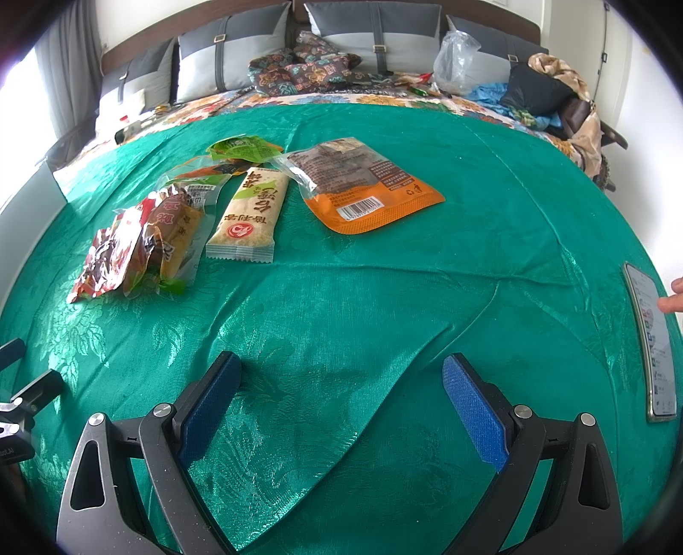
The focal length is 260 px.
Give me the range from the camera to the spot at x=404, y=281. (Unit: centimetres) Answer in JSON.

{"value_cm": 13.6}

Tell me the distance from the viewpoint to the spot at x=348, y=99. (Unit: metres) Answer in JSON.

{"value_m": 0.593}

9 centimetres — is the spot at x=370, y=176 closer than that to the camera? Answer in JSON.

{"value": false}

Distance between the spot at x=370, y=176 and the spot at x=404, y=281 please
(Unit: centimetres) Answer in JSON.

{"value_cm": 9.5}

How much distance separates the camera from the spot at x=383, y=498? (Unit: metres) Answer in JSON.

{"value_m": 0.075}

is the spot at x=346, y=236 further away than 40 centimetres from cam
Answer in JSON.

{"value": false}

